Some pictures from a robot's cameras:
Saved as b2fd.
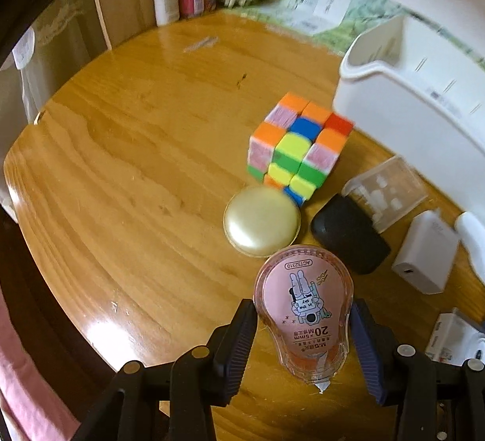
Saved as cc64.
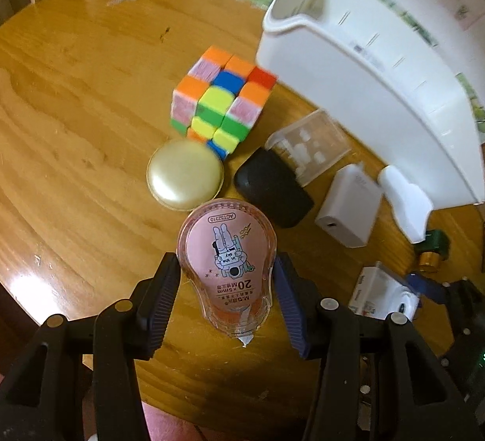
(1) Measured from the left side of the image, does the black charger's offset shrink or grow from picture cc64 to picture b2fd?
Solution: Grow.
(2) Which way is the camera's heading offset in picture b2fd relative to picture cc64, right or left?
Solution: Left.
